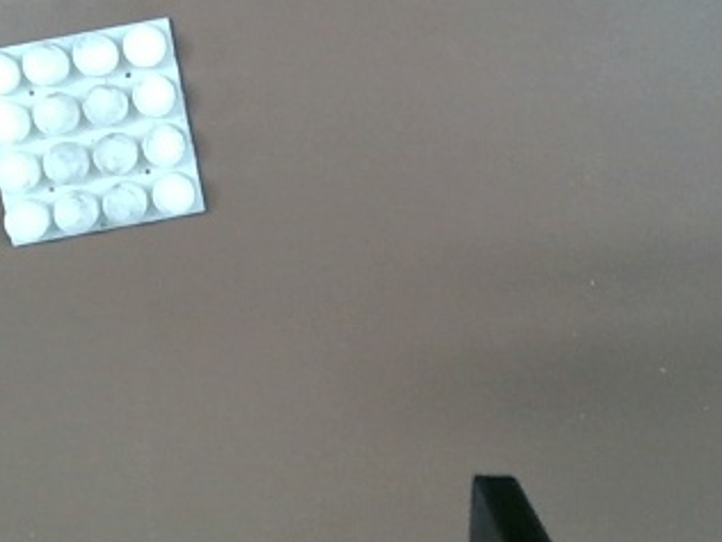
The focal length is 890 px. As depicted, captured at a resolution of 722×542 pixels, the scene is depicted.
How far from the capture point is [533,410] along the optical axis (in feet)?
2.057

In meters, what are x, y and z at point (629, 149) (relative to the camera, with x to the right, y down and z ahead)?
(0.176, -0.081, 0.597)

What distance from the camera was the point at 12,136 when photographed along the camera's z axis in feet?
1.794

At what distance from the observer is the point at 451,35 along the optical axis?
0.569 metres

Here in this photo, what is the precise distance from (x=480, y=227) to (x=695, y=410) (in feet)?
0.648

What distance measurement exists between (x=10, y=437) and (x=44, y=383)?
45 millimetres

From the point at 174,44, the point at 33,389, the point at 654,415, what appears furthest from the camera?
the point at 654,415

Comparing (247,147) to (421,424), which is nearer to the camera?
(247,147)

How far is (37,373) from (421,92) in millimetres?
316

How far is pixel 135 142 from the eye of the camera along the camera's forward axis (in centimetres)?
55.4

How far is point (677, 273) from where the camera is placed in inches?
24.33

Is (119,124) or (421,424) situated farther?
(421,424)

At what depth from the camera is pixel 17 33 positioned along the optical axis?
53.8cm

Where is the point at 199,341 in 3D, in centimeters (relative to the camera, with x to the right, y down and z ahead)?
(-10.8, 4.7, 59.3)

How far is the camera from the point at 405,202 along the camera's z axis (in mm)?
588

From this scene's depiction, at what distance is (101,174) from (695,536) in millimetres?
478

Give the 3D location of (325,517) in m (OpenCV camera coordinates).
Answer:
(-0.026, 0.168, 0.627)

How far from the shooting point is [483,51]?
1.882 feet

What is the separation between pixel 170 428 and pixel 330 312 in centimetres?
13.4

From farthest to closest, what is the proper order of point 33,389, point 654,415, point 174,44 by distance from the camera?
point 654,415 > point 33,389 > point 174,44

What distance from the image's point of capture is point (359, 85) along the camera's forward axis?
1.869 feet

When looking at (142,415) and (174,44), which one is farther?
(142,415)
